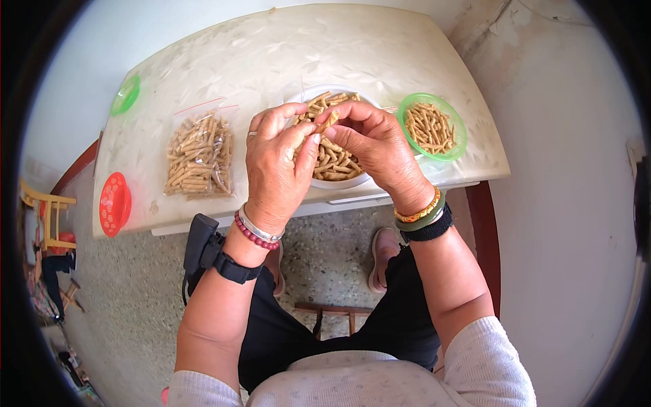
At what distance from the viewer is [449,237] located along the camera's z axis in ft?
0.733

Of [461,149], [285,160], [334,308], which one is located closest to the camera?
[285,160]

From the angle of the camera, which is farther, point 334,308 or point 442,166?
point 334,308

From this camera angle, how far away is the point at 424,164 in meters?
0.404

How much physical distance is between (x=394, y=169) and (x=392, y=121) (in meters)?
0.050

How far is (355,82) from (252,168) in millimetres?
360

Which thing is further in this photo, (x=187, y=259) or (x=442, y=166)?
(x=442, y=166)

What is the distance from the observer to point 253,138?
194mm

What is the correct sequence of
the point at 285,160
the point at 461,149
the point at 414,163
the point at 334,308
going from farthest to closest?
the point at 334,308 > the point at 461,149 > the point at 414,163 > the point at 285,160

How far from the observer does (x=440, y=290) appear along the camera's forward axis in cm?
24.1

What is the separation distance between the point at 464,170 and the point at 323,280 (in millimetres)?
620

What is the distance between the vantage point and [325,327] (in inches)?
29.11

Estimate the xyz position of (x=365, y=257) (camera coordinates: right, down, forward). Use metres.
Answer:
(0.125, 0.188, 0.795)

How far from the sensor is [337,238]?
798 millimetres

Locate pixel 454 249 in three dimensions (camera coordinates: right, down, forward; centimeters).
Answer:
(15.0, 5.0, 22.5)

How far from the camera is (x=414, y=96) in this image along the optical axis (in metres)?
0.379

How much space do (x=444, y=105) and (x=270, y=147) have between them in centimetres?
41.1

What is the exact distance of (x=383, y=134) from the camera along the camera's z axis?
19.7 centimetres

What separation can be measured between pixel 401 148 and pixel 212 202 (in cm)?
35.0

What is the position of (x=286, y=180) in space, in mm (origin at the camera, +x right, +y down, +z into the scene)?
(-44, -27, 191)

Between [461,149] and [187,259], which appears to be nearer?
[187,259]

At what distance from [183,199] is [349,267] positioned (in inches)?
24.69

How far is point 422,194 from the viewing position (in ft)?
0.689
